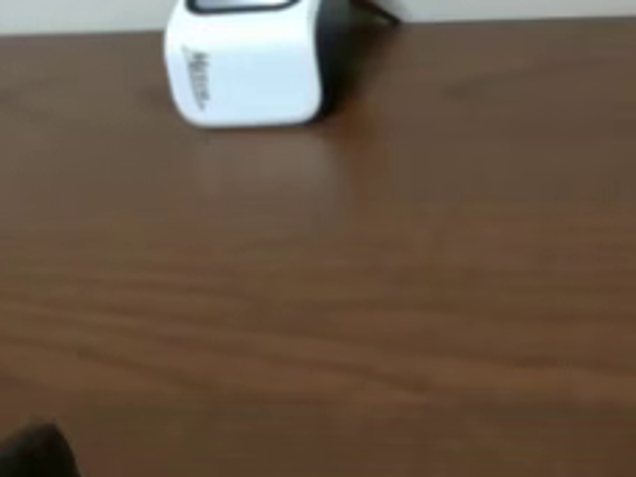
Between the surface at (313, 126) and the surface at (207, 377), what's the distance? Around 19.7 cm, point to point.
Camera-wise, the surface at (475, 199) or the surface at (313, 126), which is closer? The surface at (475, 199).
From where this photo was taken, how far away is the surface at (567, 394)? Around 32.3 cm.
